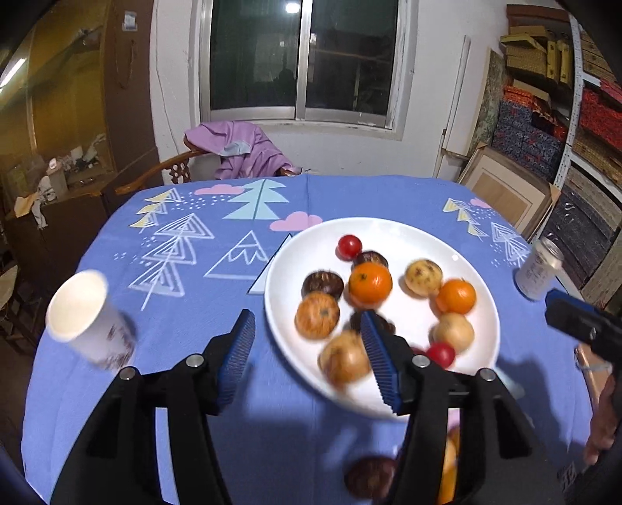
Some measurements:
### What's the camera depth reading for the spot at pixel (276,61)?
96.3 cm

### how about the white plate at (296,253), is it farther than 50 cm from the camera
no

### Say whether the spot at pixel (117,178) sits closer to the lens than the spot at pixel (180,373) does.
no

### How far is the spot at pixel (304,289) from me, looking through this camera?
23.4 cm

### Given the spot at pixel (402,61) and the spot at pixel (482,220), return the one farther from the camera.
the spot at pixel (402,61)

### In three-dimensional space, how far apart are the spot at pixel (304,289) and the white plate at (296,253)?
5.0 cm

